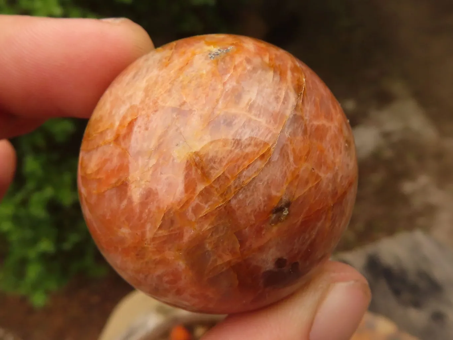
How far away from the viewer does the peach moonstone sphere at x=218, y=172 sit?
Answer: approximately 9.9 cm
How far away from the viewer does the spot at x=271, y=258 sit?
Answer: approximately 10.3 cm
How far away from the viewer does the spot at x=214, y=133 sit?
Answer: approximately 10.0 cm
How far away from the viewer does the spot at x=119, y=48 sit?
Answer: approximately 14.0 cm
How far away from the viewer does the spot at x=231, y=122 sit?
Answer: approximately 10.0 cm
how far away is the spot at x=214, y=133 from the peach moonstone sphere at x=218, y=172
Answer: approximately 0.6 cm
